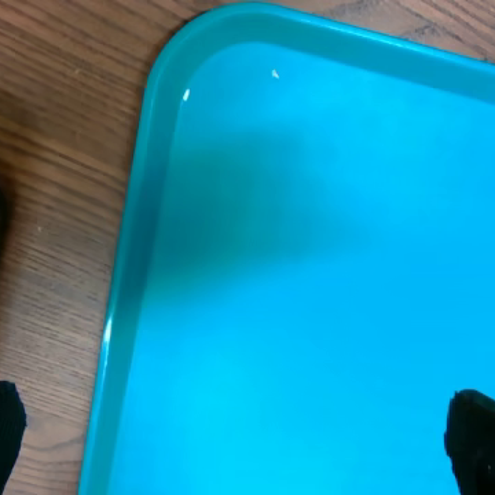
Input: Is the teal tray at <398, 238> to the gripper's left or to its right?
Output: right
Input: From the fingertips, how far forward (along the gripper axis) is the teal tray at <398, 238>? In centimetres, please. Number only.
Output: 14.6
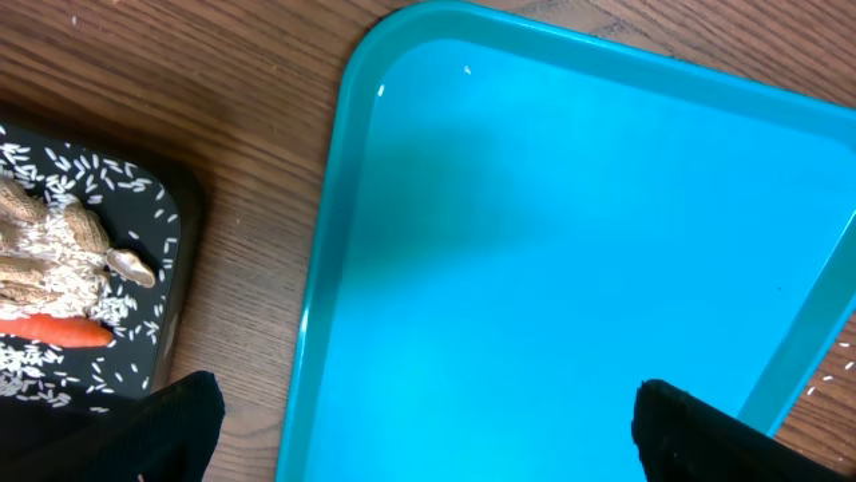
Input: Is the teal tray at <583, 236> to the gripper's left or to its right?
Output: right
Input: From the fingertips, how far forward (along the gripper axis) is the teal tray at <583, 236>? In centimetres, please. Number only.
Output: 14.6
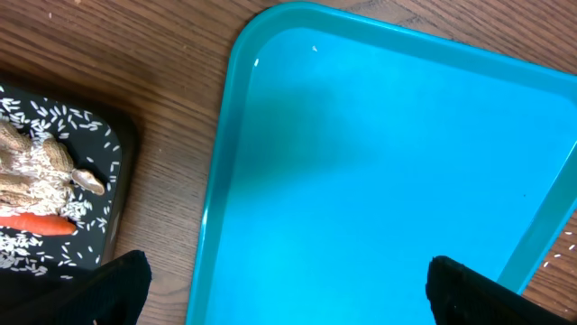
Input: Is the teal tray at <395, 156> to the gripper's left or to its right?
Output: right
Input: From the fingertips, how far forward (along the gripper axis) is the teal tray at <395, 156>? In centimetres, please. Number only.
Output: 14.6
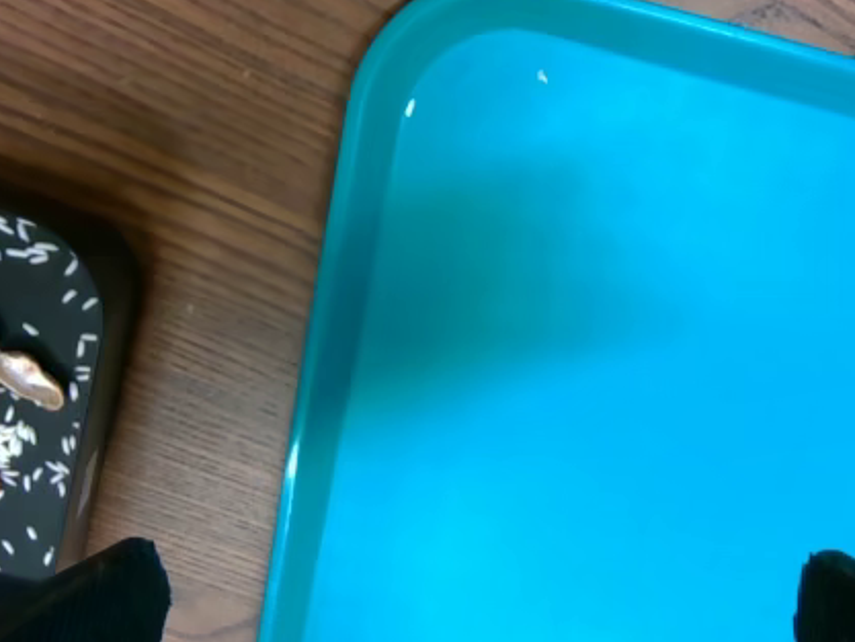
Input: Is the teal tray at <724, 329> to the gripper's left or to its right?
Output: right
Input: From the fingertips, how far forward (along the gripper axis) is the teal tray at <724, 329>? In centimetres, please. Number only.
Output: 14.6
